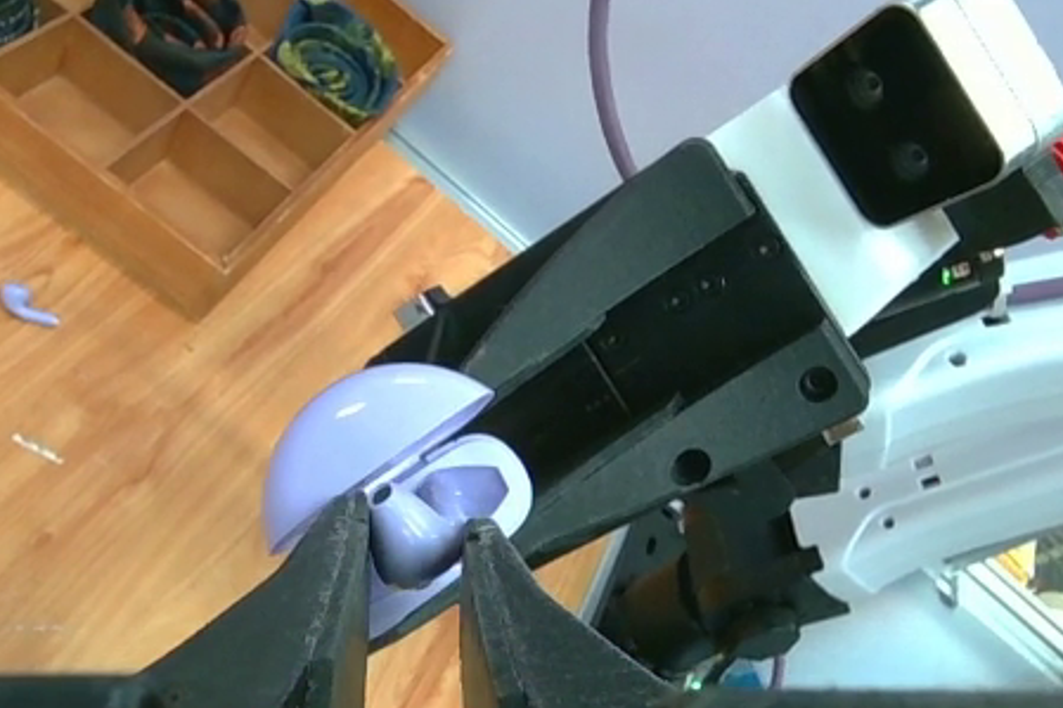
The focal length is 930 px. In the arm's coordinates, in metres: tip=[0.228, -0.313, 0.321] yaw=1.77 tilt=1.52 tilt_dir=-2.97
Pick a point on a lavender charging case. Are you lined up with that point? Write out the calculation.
Lavender charging case: pixel (379, 436)
Where the gripper would land if it went straight down: (412, 525)
Offset right in the picture ≈ -0.009 m
Offset up in the picture ≈ 0.011 m
Picture right, in the arm's axes = (cos(yaw), sin(yaw)) = (cos(1.77), sin(1.77)) = (-0.198, 0.980)
Picture up, in the arm's axes = (-sin(yaw), cos(yaw)) = (-0.980, -0.198)
Move = offset right × picture right + offset up × picture up = -0.009 × (-0.198, 0.980) + 0.011 × (-0.980, -0.198) = (-0.009, -0.011) m
Target = tip + move = (0.228, -0.313) + (-0.009, -0.011) = (0.219, -0.324) m
Length of the move = √((-0.009)² + (-0.011)²) = 0.014 m
Lined up (within 0.02 m)? 0.014 < 0.02, so yes
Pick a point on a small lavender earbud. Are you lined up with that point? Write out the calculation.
Small lavender earbud: pixel (15, 297)
Where the gripper would land if it went straight down: (412, 525)
Offset right in the picture ≈ -0.092 m
Offset up in the picture ≈ 0.256 m
Picture right, in the arm's axes = (cos(yaw), sin(yaw)) = (cos(1.77), sin(1.77)) = (-0.198, 0.980)
Picture up, in the arm's axes = (-sin(yaw), cos(yaw)) = (-0.980, -0.198)
Move = offset right × picture right + offset up × picture up = -0.092 × (-0.198, 0.980) + 0.256 × (-0.980, -0.198) = (-0.233, -0.141) m
Target = tip + move = (0.228, -0.313) + (-0.233, -0.141) = (-0.005, -0.454) m
Length of the move = √((-0.233)² + (-0.141)²) = 0.272 m
Lined up (within 0.02 m)? 0.272 ≥ 0.02, so no
